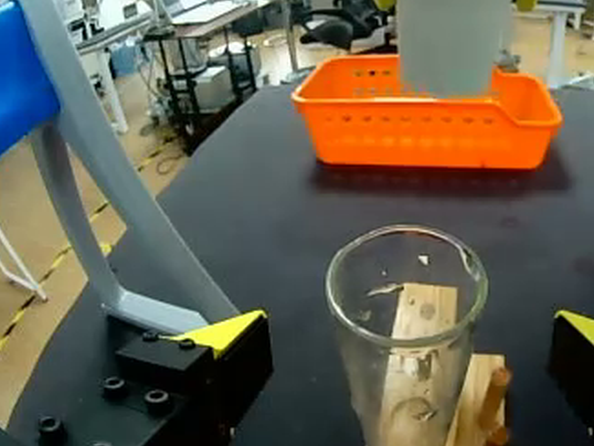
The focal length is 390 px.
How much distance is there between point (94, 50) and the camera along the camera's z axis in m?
2.394

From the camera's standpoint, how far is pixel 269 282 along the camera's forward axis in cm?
33.8

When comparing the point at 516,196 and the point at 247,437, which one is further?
the point at 516,196

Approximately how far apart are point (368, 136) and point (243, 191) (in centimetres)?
15.7

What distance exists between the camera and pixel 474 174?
39.0 cm

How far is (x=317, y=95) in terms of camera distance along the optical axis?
0.465m

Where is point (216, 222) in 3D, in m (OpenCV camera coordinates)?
(-0.088, 0.001, 0.418)

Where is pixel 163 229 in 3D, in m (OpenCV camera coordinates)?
(-0.081, 0.005, 0.225)

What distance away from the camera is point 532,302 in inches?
10.07

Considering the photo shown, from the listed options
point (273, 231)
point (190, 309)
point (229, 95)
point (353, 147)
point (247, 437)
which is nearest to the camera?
point (247, 437)

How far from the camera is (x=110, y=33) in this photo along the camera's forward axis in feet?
8.616

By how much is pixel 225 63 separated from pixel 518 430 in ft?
9.294

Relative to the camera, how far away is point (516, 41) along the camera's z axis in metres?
2.962

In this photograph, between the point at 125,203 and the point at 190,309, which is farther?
the point at 190,309

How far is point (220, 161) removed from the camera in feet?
1.692

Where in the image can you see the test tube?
[404,342]

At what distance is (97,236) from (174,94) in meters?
0.884

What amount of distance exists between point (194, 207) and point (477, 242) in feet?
1.017
